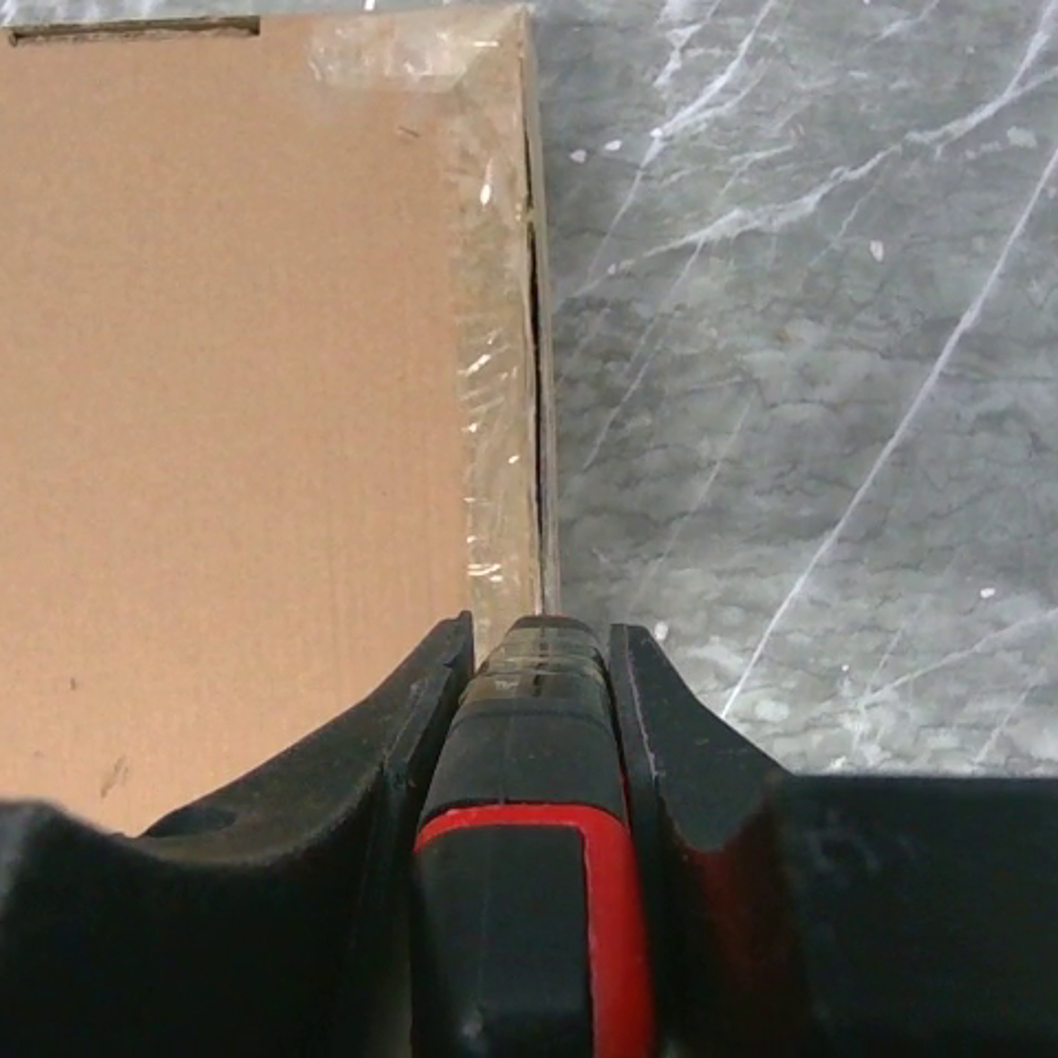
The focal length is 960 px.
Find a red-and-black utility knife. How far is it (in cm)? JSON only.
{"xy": [530, 964], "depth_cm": 6.7}
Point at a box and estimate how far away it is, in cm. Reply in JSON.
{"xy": [159, 281], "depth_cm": 22.3}
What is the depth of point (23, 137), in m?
0.223
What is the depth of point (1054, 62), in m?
0.283
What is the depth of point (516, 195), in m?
0.215
